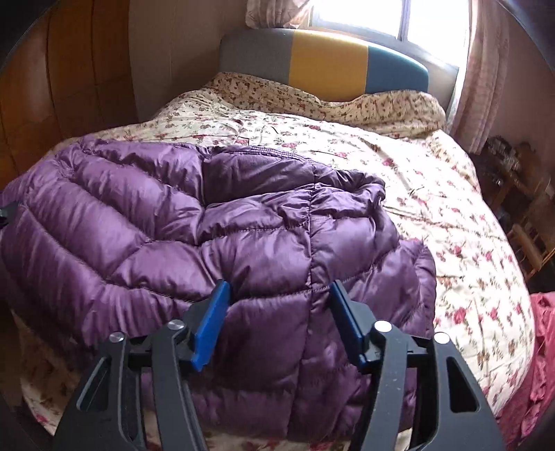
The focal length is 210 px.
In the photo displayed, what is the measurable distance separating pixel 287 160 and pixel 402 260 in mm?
152

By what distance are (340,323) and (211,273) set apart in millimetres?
93

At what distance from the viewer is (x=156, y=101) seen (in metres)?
1.275

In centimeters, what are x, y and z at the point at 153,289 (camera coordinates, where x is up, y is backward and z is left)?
(-4.1, -12.7, 8.6)

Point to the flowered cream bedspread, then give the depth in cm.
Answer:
(433,194), 32.9 cm

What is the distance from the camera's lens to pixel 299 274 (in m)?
0.133

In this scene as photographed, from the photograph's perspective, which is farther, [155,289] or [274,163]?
[274,163]

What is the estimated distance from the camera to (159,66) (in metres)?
1.047

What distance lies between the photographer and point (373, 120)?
2.841 feet

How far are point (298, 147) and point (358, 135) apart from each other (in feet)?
0.573

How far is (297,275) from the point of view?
0.436 feet

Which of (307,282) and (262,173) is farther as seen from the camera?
(262,173)

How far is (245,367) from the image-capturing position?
110 mm

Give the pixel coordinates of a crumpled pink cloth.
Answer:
[541,364]

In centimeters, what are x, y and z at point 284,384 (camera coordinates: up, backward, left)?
(-9.3, -10.5, -0.5)

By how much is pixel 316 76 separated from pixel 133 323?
3.586 ft

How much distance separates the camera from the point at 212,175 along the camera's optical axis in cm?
21.7

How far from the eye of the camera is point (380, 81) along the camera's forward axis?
2.519 feet

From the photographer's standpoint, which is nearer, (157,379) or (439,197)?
(157,379)
